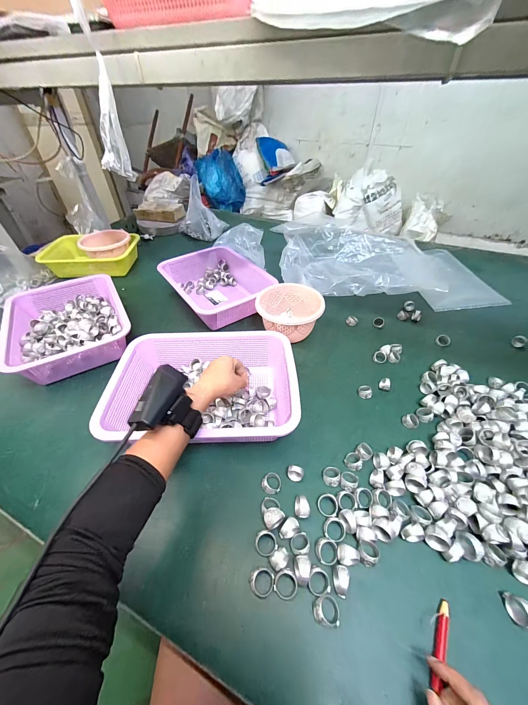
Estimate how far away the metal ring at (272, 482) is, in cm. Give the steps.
Opposite edges: (271, 472), (271, 494)
Real size ≈ 3.3 cm
Size in pixels = 494 − 472 = 22 px
Focal length ≈ 260 px
Distance = focal length × real size / size in pixels = 260 × 3.3 / 22 = 39.0 cm
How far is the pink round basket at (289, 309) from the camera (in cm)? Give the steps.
Opposite edges: (255, 308), (325, 308)
Real size ≈ 16.1 cm
Size in pixels = 325 − 255 = 70 px
Distance = focal length × real size / size in pixels = 260 × 16.1 / 70 = 59.8 cm
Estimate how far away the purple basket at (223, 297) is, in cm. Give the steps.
Opposite edges: (157, 267), (278, 282)
Real size ≈ 33.1 cm
Size in pixels = √((278 − 157)² + (282 − 267)²) = 122 px
Distance = focal length × real size / size in pixels = 260 × 33.1 / 122 = 70.5 cm
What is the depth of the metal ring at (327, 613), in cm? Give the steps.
Opposite edges: (325, 594), (326, 626)
Real size ≈ 3.6 cm
Size in pixels = √((326 − 325)² + (626 − 594)²) = 32 px
Distance = focal length × real size / size in pixels = 260 × 3.6 / 32 = 29.2 cm
